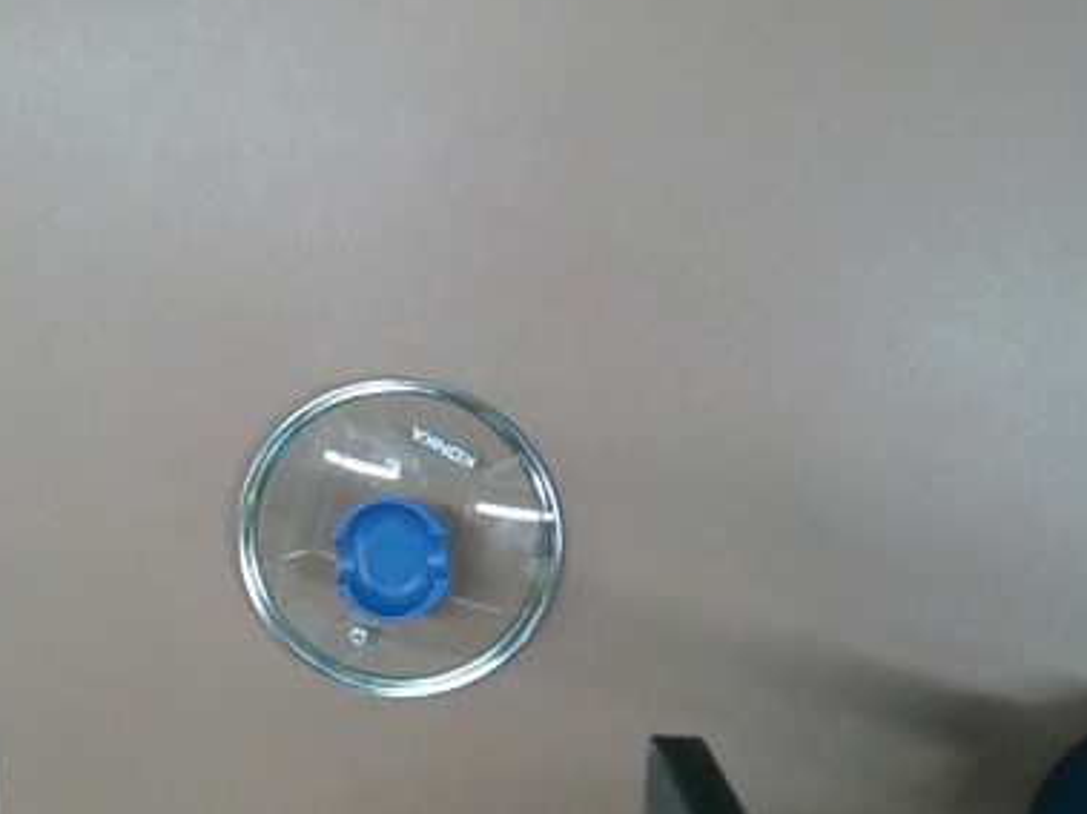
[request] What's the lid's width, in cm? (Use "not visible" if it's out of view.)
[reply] 17.3 centimeters
